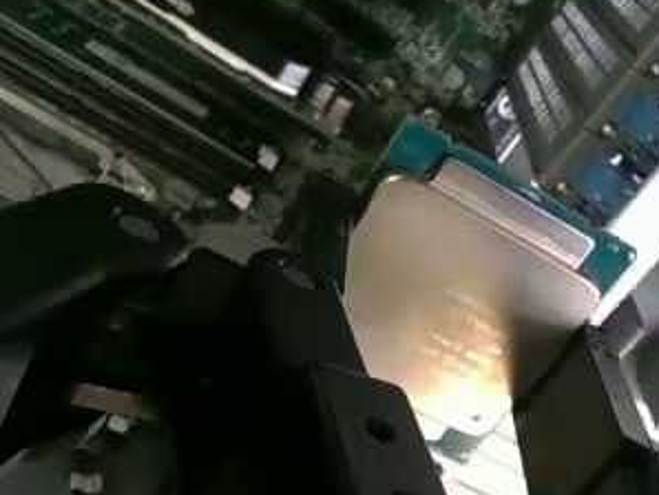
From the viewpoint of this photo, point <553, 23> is 0.320m away.
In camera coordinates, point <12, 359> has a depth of 0.090m.
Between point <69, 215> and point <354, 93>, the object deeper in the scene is point <354, 93>.
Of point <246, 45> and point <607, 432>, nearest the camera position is point <607, 432>.
